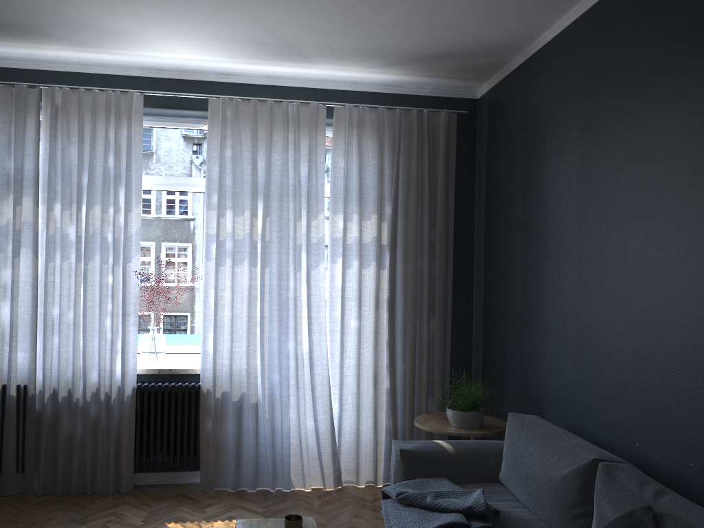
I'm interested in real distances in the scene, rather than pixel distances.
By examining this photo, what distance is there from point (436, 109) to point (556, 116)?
1.22 meters

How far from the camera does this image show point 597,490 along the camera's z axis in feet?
7.73

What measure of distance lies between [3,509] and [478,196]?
3920 millimetres

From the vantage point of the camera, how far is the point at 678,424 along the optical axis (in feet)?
7.99

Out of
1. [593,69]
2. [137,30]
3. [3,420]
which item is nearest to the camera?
[593,69]

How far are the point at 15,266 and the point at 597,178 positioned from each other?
3672mm

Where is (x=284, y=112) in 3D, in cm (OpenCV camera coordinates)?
(-48, -115, 436)

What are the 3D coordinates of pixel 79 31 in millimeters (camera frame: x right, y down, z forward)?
(-1677, -1492, 3751)

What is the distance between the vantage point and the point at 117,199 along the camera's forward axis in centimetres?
418

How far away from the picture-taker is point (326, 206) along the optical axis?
483 centimetres

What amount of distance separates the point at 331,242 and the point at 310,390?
108 cm

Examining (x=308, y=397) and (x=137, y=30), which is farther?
(x=308, y=397)

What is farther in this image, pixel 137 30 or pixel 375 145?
pixel 375 145

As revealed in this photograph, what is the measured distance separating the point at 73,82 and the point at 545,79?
323 centimetres

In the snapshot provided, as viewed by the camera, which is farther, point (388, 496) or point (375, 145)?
point (375, 145)

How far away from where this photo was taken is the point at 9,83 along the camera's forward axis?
411 centimetres

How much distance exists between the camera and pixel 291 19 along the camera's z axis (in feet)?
11.5

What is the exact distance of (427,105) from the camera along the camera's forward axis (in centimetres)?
474

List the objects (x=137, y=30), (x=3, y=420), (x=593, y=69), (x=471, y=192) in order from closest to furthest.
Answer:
(x=593, y=69)
(x=137, y=30)
(x=3, y=420)
(x=471, y=192)

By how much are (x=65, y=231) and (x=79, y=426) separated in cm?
133

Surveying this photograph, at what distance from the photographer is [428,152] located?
4510 mm

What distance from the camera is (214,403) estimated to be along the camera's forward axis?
168 inches

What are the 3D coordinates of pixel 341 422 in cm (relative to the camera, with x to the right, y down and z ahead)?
(-8, 107, 440)
